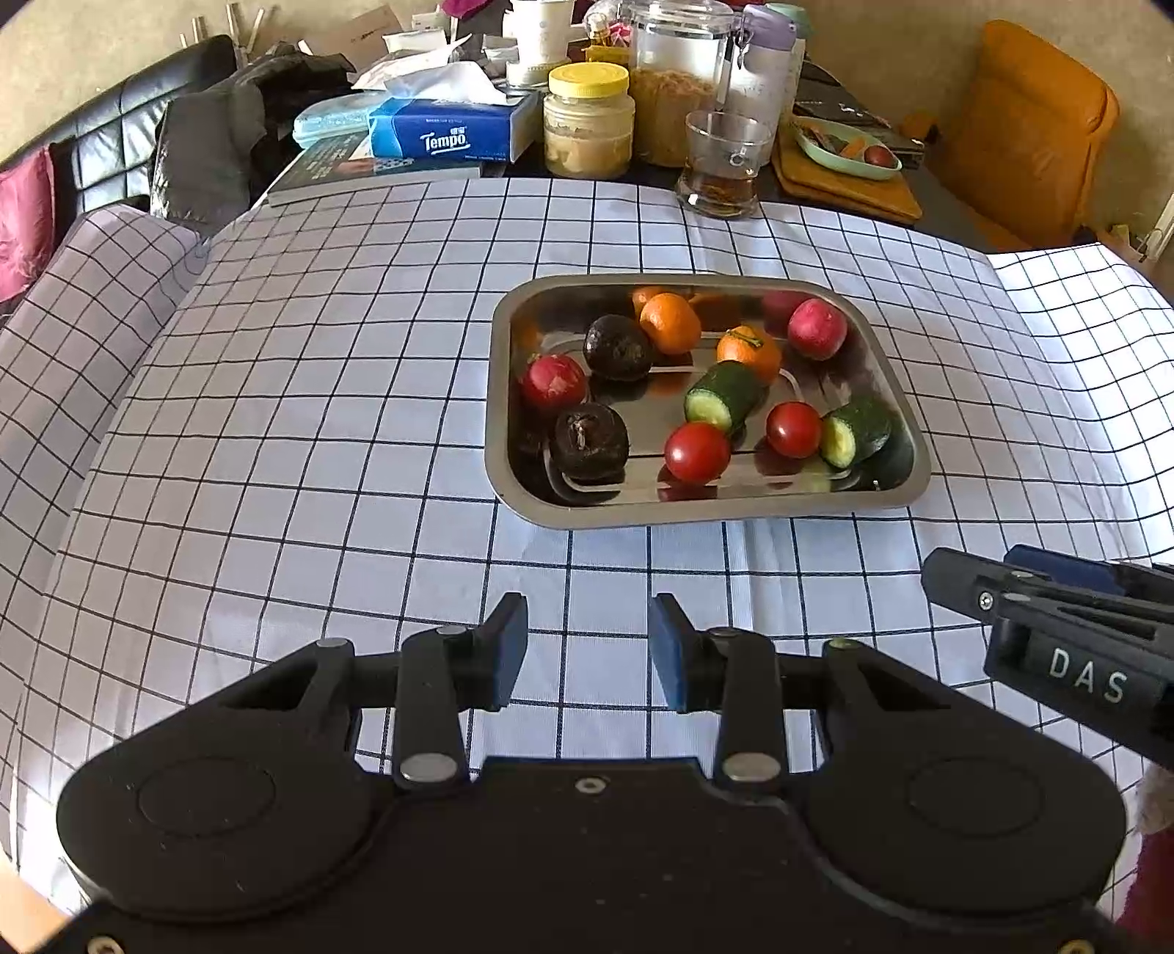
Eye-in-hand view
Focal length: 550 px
**Question:** Could you tell me whether the red tomato at [695, 448] would fit into a gap 0.8 inches wide? True or false?
**Answer:** False.

**Question:** What's the distance from my viewpoint to the yellow-lidded jar in inches? Roughly is fine.
**Answer:** 16 inches.

**Question:** Compare the tissue box at [405, 127] with the steel tray: which one is closer to the camera?
**Answer:** The steel tray.

